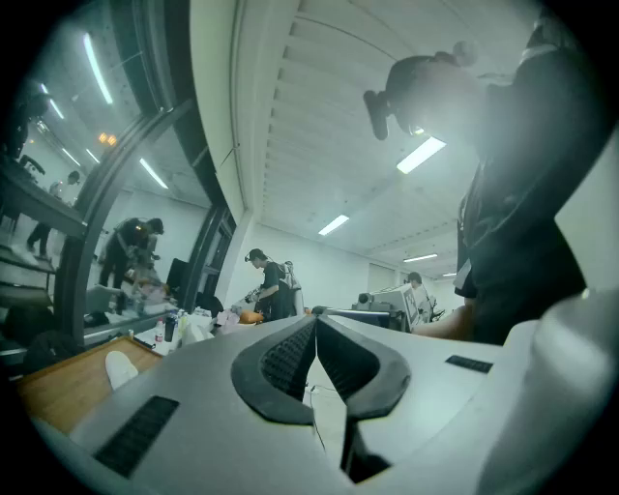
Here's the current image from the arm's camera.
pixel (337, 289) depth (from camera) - 15 feet.
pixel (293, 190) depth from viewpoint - 9 feet.
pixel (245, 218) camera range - 10 feet.
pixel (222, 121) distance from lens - 3 feet.
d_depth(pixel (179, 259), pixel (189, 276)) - 4 feet.
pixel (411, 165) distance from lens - 4 feet.
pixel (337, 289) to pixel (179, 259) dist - 15 feet.
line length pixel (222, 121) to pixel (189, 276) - 7 feet.
